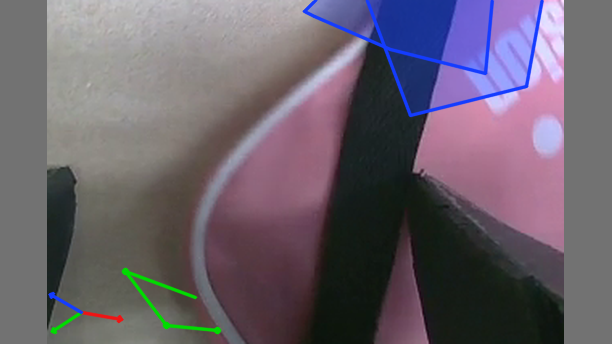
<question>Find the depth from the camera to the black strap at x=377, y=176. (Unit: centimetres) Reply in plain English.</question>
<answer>Around 15.6cm.</answer>
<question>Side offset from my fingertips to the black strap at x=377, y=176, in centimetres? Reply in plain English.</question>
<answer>I'd say 3.4cm to the right.</answer>
